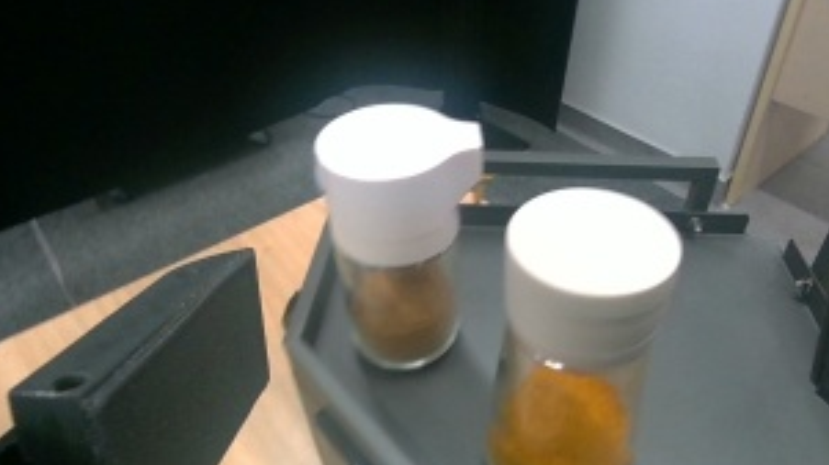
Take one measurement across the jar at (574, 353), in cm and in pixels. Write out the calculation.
Physical span ≈ 4.8 cm
Edges: (505, 338), (645, 369)
Span in pixels = √((645 - 505)² + (369 - 338)²) = 143 px
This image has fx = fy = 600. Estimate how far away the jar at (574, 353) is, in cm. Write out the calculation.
Distance from the camera = focal length × physical span / span in pixels = 600 × 4.8 / 143 = 20.1 cm
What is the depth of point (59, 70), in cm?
134.8
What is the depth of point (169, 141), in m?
1.598
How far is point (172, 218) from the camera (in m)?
1.639
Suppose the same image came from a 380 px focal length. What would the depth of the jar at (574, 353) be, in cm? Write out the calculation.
Distance from the camera = focal length × physical span / span in pixels = 380 × 4.8 / 143 = 12.8 cm
